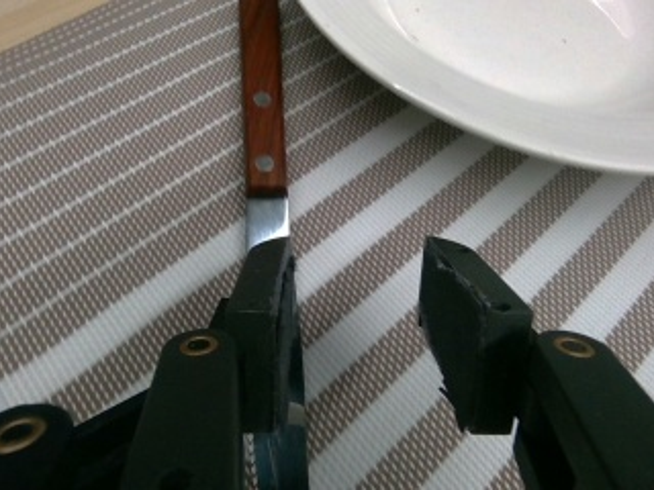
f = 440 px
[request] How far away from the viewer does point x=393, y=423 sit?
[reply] About 11.8 cm.
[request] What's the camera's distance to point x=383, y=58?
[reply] About 13.1 cm.
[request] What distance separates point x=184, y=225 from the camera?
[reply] About 13.8 cm.
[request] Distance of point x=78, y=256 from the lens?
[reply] About 13.1 cm.
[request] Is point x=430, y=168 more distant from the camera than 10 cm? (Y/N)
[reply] Y.
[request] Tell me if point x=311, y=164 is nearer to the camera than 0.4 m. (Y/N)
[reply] Y.
